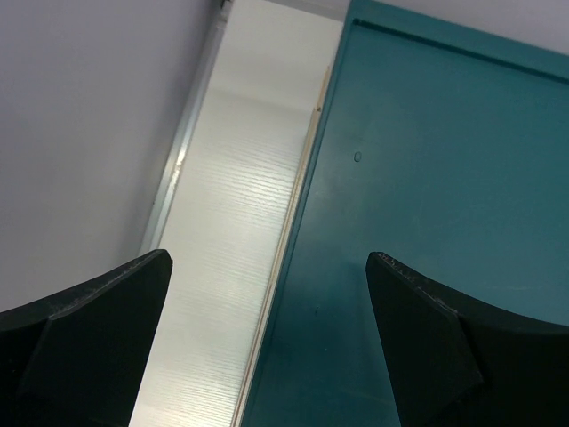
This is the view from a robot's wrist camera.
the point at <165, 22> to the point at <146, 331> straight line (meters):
0.372
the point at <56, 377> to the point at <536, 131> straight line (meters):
0.228
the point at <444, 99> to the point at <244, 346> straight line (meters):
0.321
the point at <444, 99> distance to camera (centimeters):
18.1
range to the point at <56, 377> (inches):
2.9
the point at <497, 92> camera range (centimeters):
18.2
